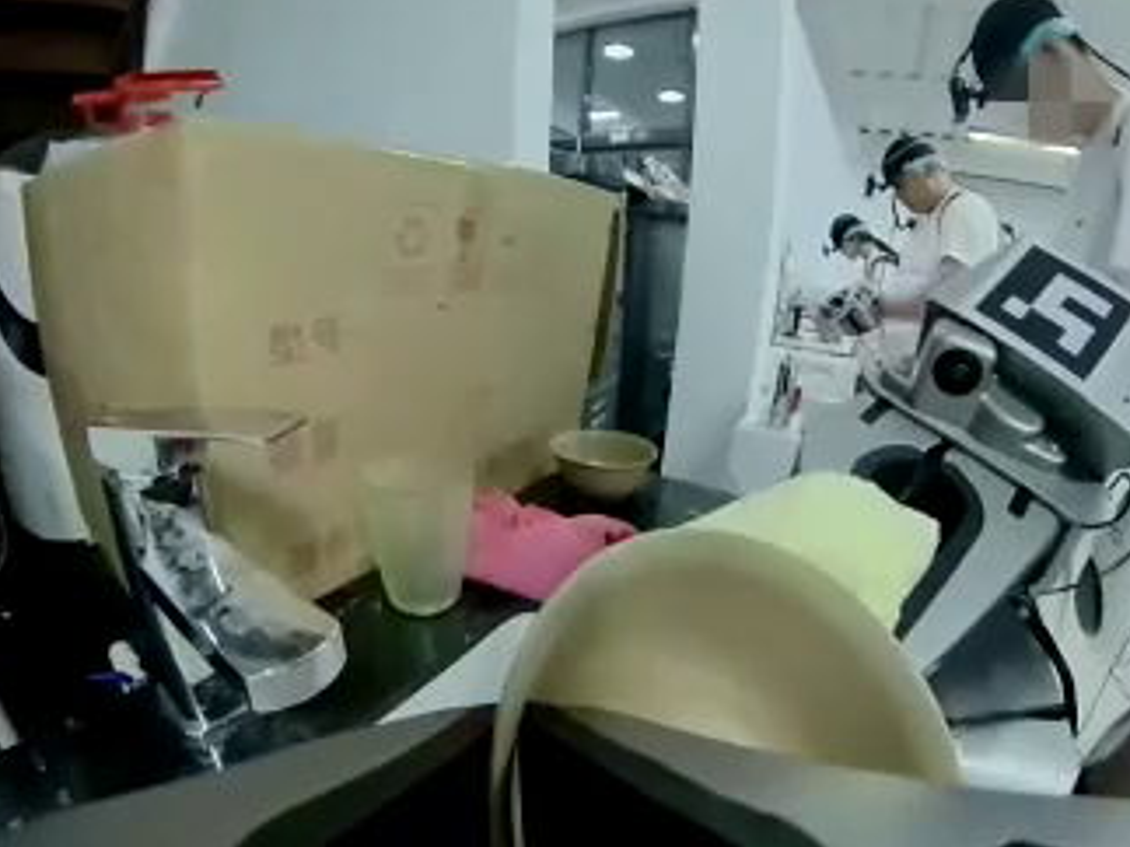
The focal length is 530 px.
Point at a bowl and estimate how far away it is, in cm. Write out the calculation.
Position in the image: (603, 470)
Endpoints: (561, 467), (652, 467)
Span in the image = 652 - 561 = 91 px
True span ≈ 9.8 cm
Depth = focal length × true span / span in the image = 530 × 9.8 / 91 = 57.1 cm
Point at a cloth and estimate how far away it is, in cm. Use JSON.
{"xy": [526, 551], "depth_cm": 38.4}
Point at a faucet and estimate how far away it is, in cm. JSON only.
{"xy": [236, 645], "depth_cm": 16.2}
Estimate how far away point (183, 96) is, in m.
0.444
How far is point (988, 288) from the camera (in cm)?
16.6
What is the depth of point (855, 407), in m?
0.189
